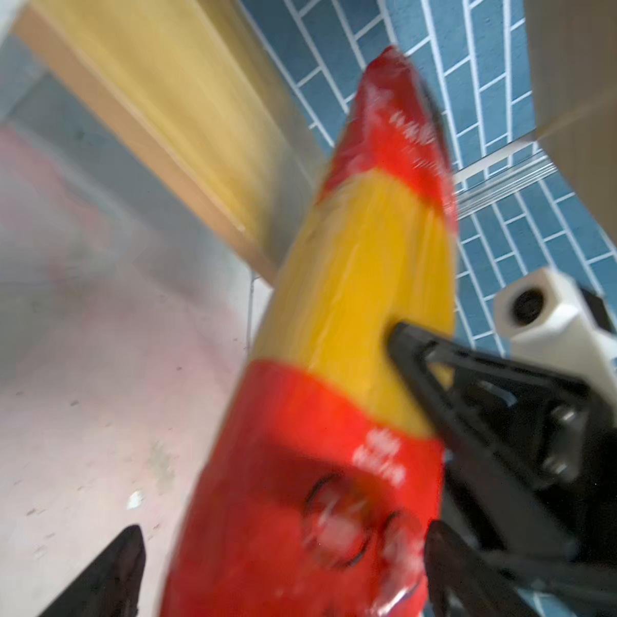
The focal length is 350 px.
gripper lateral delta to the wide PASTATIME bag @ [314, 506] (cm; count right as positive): 0.7
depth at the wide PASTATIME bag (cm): 8.7
